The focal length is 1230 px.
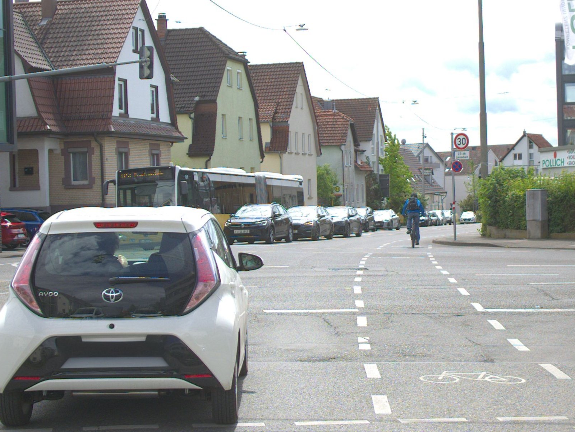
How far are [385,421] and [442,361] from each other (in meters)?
3.43

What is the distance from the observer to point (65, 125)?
51.3 metres

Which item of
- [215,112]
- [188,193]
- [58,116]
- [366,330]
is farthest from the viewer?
[215,112]

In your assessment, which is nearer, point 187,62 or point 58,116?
point 58,116

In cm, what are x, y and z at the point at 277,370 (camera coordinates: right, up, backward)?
(-9, -140, -1130)

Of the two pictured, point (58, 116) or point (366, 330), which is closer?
point (366, 330)

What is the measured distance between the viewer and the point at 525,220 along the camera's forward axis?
135ft

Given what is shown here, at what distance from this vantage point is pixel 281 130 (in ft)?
261

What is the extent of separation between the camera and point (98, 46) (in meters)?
53.6

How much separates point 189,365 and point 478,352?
19.1 ft

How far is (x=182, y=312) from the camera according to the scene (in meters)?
7.68

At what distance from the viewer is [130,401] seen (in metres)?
7.63

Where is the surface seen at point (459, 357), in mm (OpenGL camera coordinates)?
(1724, -1402, -12315)

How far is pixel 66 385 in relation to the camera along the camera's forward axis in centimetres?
761

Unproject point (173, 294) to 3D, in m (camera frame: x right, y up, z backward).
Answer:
(-0.71, -0.49, -7.68)

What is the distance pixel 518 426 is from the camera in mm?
8462

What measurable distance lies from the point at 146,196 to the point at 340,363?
114ft

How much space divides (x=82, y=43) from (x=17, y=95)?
10401mm

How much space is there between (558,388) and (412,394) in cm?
129

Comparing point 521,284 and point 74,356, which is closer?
point 74,356

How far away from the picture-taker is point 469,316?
1613 centimetres

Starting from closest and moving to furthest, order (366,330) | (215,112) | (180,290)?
(180,290) < (366,330) < (215,112)

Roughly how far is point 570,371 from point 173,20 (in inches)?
2375
